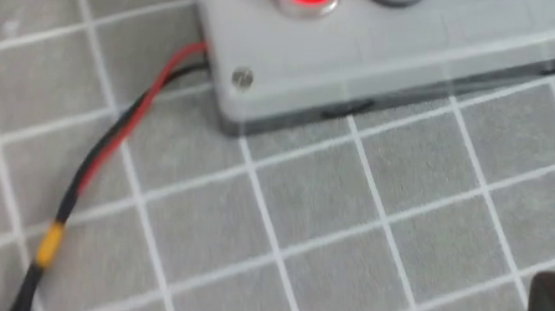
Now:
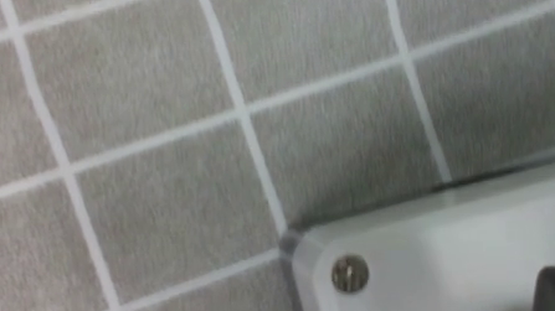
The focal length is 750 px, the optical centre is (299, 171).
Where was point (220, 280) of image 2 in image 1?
[155, 12]
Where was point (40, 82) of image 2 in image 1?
out of view
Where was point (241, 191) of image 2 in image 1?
out of view
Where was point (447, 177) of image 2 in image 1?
out of view
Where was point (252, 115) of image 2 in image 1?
out of view
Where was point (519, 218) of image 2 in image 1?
out of view
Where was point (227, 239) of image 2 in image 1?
out of view
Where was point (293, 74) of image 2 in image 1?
out of view
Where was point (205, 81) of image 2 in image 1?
out of view
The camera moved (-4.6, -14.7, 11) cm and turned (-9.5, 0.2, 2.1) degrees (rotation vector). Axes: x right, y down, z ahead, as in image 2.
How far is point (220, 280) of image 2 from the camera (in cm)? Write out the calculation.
In image 1: (155, 12)
Lens distortion: small
Corrected for the turn = (155, 12) rotated by (9.5, -0.2, -2.1) degrees = (137, -118)
Disparity in y = -118 − 280 = -398 px
Pixels from centre = -118 − 171 = -289 px
Depth = (focal length × move down − pixels from centre × move ahead) / disparity = (750 × (-14.7) − (-289) × 11) / (-398) = (-11025 − (-3179)) / (-398) = -7846 / (-398) = 19.7 cm
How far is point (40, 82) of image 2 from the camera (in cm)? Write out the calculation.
In image 1: out of view, so can't triangulate
Estimated depth ≈ 19.4 cm
